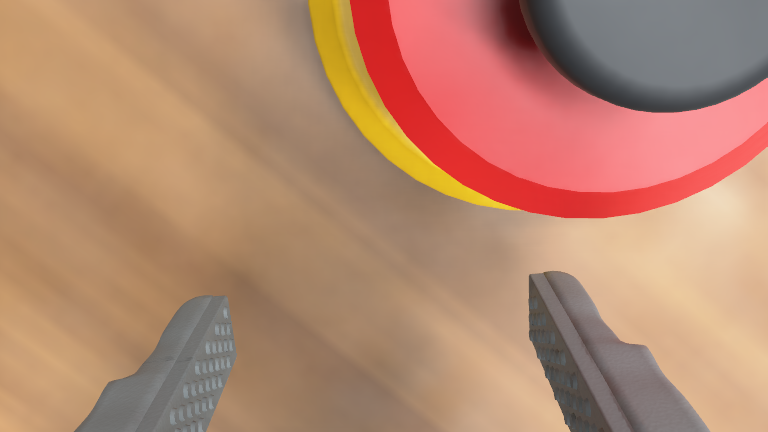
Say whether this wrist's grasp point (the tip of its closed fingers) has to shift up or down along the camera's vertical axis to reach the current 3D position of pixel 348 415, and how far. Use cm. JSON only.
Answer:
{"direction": "down", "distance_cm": 4.3}

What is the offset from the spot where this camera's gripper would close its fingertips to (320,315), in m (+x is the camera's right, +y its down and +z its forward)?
(-0.019, 0.008, 0.054)

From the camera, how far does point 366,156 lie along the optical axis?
206 millimetres

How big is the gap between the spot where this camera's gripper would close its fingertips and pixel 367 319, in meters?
0.055

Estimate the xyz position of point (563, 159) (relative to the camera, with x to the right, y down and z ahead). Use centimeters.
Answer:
(3.2, -1.0, 12.3)

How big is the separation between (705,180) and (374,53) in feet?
0.214

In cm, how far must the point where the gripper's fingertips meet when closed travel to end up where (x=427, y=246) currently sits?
5.1

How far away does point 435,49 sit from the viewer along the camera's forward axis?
4.64 inches

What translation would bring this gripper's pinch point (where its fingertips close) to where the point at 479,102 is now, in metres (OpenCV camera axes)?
(0.018, -0.044, -0.047)

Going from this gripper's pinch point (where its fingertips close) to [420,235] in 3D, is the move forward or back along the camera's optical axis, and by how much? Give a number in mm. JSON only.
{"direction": "forward", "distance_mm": 46}

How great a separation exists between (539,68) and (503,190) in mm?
24

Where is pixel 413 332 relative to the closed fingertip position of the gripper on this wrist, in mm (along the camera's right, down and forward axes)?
(10, 13, 55)

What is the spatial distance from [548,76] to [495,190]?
0.077 ft

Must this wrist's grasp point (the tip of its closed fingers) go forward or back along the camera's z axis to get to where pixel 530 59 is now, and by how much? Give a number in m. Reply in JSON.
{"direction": "back", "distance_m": 0.050}

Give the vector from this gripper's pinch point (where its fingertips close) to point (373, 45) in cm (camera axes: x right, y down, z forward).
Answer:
(-0.1, -5.4, -4.4)

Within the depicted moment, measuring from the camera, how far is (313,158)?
0.207 m

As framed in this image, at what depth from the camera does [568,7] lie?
8.6 centimetres

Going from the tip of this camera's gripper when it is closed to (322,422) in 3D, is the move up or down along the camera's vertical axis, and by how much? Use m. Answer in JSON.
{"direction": "down", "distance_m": 0.045}

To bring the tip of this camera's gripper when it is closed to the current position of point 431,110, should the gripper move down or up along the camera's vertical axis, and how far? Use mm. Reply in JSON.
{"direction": "up", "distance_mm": 43}

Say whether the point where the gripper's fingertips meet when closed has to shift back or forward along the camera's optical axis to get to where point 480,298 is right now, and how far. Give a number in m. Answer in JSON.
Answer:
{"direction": "forward", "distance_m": 0.051}
